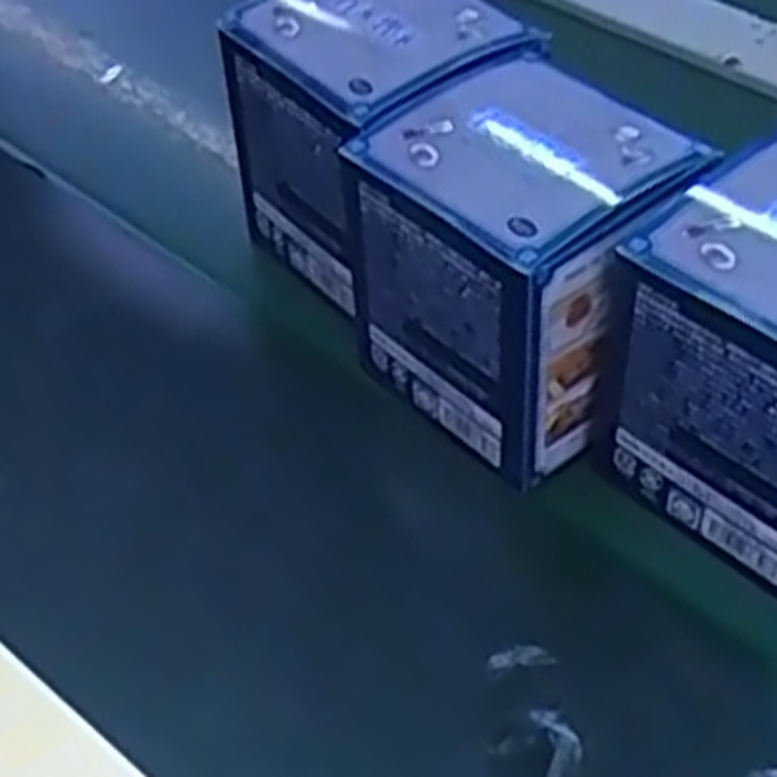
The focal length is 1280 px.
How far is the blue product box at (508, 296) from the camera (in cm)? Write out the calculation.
Edges: (568, 73), (417, 410)
Physical size ≈ 11.5 cm
Apparent size = √((568 - 417)² + (410 - 73)²) = 369 px
Depth = focal length × physical size / apparent size = 1280 × 11.5 / 369 = 39.9 cm
